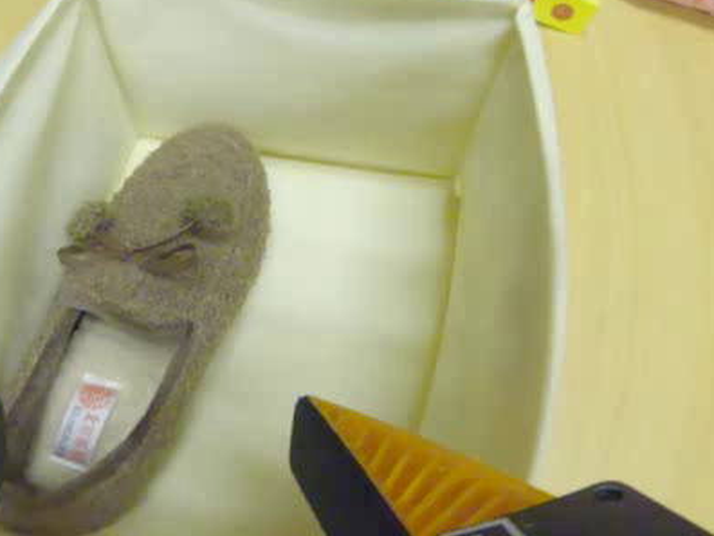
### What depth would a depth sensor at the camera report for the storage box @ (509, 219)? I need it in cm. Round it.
21

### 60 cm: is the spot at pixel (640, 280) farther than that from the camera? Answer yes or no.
no

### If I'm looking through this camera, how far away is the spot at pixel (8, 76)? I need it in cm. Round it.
16

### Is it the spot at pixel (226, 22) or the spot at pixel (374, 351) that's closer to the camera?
spot at pixel (226, 22)

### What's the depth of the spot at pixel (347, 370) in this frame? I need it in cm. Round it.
29

